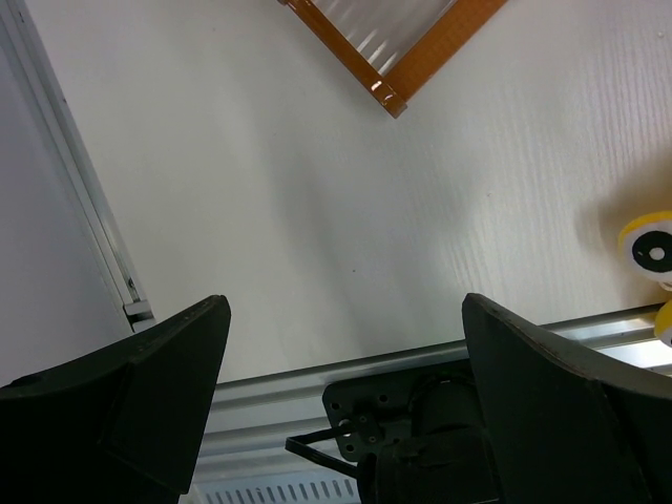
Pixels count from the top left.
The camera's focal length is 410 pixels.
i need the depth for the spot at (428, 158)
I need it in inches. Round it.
It's roughly 11 inches from the lens.
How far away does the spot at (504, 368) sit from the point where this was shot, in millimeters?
It's about 109 millimeters away.
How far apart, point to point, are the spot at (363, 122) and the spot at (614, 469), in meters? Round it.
approx 0.25 meters
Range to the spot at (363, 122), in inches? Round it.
I'd estimate 11 inches.
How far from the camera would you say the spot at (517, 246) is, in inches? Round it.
The depth is 11 inches.
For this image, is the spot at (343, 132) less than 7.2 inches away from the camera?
No
